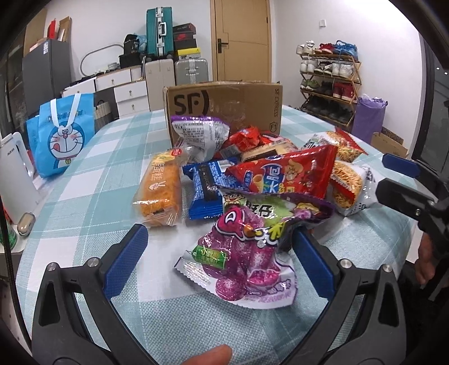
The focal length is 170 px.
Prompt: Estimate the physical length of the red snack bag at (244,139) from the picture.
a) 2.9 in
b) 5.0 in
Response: a) 2.9 in

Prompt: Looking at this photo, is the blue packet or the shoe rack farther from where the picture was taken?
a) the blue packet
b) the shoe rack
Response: b) the shoe rack

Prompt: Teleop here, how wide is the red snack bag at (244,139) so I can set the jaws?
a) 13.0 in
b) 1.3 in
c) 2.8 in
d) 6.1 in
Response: b) 1.3 in

